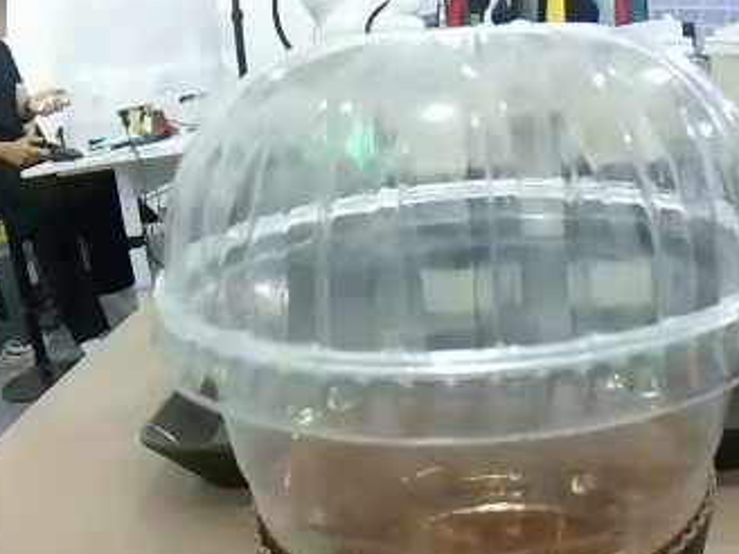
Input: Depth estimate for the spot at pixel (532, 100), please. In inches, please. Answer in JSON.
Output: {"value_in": 3}
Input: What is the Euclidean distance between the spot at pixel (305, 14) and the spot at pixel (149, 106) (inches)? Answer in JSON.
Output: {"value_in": 21}
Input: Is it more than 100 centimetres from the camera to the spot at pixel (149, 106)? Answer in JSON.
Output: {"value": true}
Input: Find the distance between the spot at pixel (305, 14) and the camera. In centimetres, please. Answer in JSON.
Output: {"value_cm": 231}
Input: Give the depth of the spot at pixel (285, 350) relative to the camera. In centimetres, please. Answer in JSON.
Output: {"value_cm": 9}
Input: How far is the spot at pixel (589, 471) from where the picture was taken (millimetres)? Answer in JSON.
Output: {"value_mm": 89}
